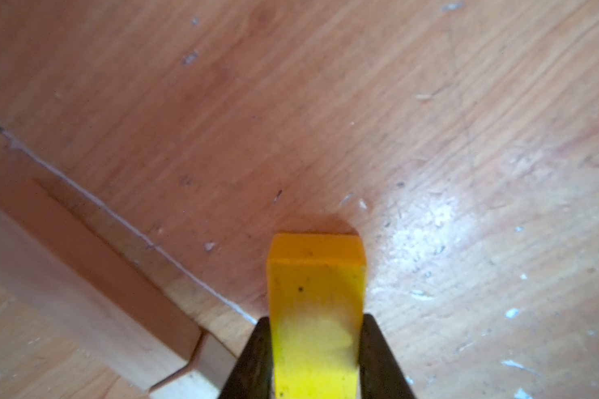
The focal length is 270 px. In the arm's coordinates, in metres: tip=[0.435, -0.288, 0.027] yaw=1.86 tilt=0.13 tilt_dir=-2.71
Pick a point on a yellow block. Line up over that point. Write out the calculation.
Yellow block: pixel (317, 319)
Spot straight below the gripper: (317, 328)
Offset right in the picture ≈ 0.000 m
Offset up in the picture ≈ 0.011 m
Picture right, in the arm's axes = (cos(yaw), sin(yaw)) = (cos(1.86), sin(1.86)) = (-0.285, 0.958)
Picture up, in the arm's axes = (-sin(yaw), cos(yaw)) = (-0.958, -0.285)
Move = offset right × picture right + offset up × picture up = 0.000 × (-0.285, 0.958) + 0.011 × (-0.958, -0.285) = (-0.011, -0.003) m
Goal = tip + move = (0.435, -0.288) + (-0.011, -0.003) = (0.424, -0.291) m
Length of the move = √((-0.011)² + (-0.003)²) = 0.011 m
Already lined up (within 0.02 m)? 0.011 < 0.02, so yes
